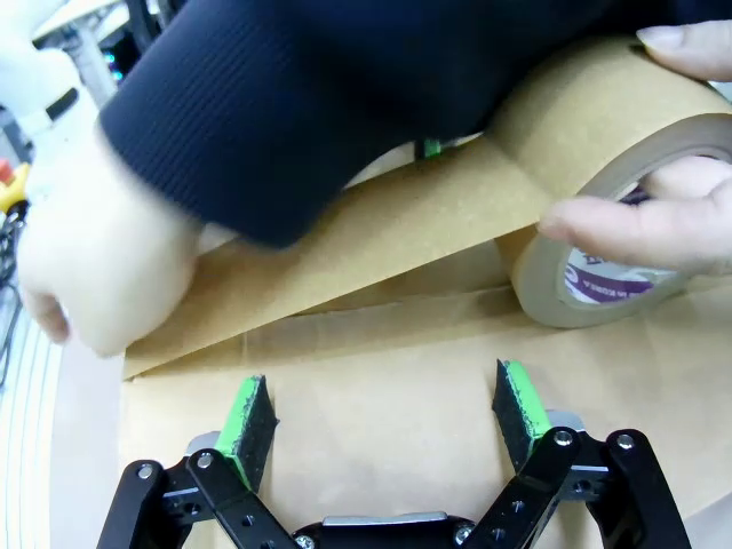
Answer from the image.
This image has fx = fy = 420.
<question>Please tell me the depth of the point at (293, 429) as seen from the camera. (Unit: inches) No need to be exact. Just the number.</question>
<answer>6</answer>
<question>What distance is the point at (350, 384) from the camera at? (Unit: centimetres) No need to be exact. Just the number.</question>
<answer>15</answer>
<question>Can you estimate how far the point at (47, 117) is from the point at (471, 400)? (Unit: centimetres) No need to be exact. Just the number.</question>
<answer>63</answer>
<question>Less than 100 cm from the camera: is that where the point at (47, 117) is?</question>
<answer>Yes.</answer>
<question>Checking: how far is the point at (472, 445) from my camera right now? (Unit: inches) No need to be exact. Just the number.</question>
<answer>5</answer>
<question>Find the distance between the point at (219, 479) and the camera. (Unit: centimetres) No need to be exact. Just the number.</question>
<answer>9</answer>
